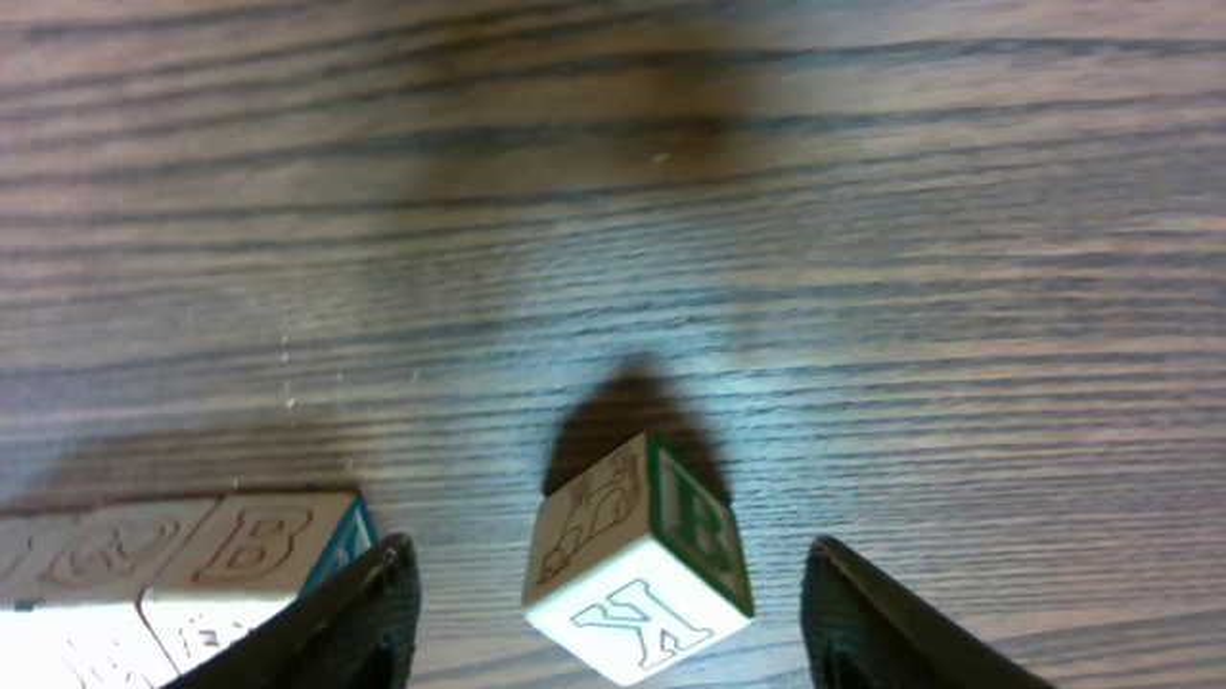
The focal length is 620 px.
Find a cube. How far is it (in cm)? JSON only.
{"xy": [636, 582], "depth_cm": 10.4}
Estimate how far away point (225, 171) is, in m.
0.10
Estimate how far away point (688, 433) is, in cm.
12.5
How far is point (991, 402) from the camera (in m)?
0.12
